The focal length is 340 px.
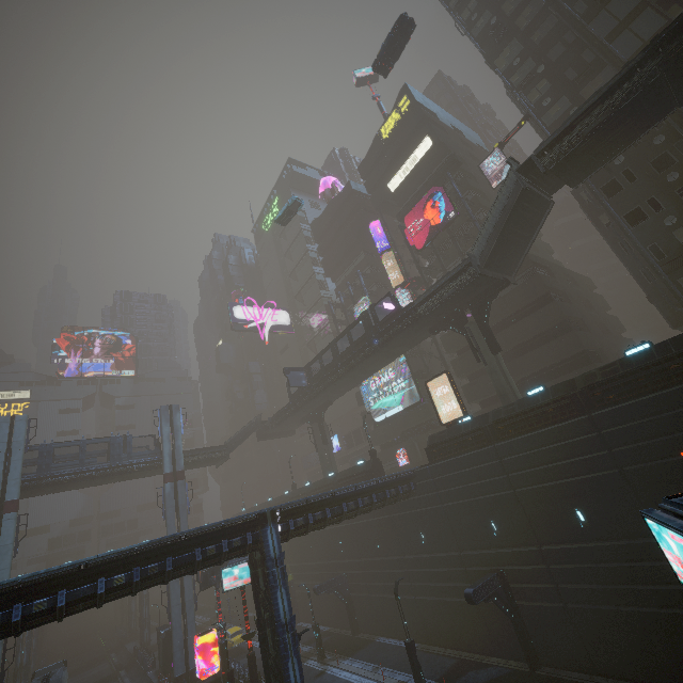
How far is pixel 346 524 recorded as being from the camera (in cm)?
3428

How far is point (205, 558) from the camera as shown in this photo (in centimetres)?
1753

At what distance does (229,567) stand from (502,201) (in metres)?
32.5

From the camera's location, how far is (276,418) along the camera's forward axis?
48844 millimetres

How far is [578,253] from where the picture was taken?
67.1 meters

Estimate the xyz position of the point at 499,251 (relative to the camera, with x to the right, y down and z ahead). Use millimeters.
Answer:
(11478, -6531, 24734)

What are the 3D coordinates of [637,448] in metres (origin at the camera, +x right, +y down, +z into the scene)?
(14.39, 5.21, 16.59)

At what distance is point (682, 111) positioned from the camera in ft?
74.5

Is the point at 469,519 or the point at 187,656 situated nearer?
the point at 469,519

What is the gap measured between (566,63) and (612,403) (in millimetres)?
30956

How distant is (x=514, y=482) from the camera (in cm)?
2119

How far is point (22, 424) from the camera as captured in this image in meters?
33.8

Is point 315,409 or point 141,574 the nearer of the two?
point 141,574

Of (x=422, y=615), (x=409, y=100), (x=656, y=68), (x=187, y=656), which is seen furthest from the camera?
(x=409, y=100)

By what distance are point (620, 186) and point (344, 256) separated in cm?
3542

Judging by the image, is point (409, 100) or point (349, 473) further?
point (409, 100)

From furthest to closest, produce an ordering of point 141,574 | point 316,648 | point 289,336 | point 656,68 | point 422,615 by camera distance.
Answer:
point 289,336 > point 316,648 > point 422,615 > point 656,68 > point 141,574

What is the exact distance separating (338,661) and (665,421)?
96.9 ft

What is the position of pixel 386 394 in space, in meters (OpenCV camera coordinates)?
(5.97, 6.96, 44.97)

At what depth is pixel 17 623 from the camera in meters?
13.1

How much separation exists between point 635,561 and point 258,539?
757 inches

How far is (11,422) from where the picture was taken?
33281mm

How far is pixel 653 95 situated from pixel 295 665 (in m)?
35.4
